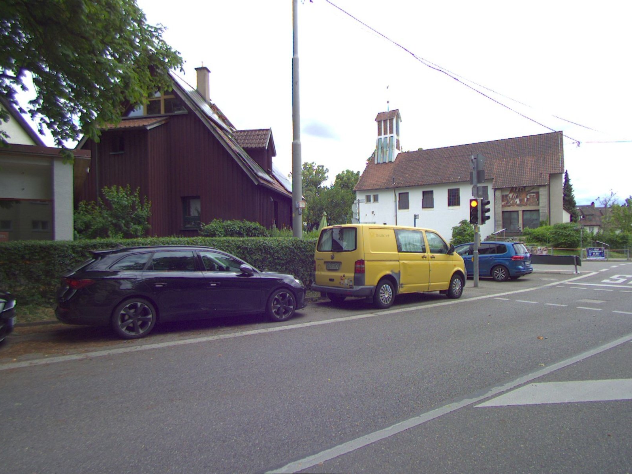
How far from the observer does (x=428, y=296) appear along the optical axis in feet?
35.6

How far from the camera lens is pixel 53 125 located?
757cm

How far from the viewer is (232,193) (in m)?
16.0

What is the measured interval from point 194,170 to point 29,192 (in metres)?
6.01

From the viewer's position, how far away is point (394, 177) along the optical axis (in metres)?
54.4

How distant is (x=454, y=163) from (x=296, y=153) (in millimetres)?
43541

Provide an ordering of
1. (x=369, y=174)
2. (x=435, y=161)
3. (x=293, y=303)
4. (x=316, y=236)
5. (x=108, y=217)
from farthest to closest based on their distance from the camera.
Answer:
1. (x=369, y=174)
2. (x=435, y=161)
3. (x=108, y=217)
4. (x=316, y=236)
5. (x=293, y=303)

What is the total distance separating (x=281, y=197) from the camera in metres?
20.4

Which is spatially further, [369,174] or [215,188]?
[369,174]

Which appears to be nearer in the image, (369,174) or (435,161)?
(435,161)

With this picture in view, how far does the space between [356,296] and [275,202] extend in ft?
32.0

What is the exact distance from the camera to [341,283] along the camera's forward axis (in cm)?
906

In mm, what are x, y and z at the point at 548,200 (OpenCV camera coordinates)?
(26264, -3971, 44852)

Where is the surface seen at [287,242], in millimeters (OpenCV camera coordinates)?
(-792, 139, 10663)

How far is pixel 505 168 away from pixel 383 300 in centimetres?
4420

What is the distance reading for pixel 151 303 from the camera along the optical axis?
20.8 feet

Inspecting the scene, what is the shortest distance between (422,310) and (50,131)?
8237 millimetres

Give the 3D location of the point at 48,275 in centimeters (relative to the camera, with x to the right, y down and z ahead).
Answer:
(-554, 77, 788)

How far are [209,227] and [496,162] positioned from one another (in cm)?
4365

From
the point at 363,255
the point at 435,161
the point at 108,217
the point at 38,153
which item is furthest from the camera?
the point at 435,161

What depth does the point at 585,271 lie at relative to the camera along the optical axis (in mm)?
18080

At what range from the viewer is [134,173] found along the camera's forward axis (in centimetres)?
1525

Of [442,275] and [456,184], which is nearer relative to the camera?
[442,275]
